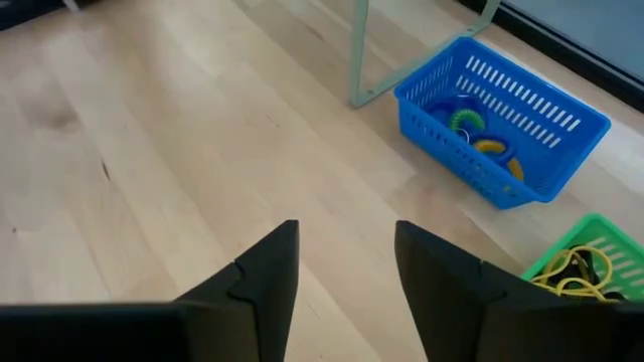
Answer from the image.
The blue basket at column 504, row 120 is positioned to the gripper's right.
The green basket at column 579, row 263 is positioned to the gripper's right.
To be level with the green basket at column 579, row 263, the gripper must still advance 0.099 m.
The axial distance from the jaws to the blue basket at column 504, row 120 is 0.244 m.
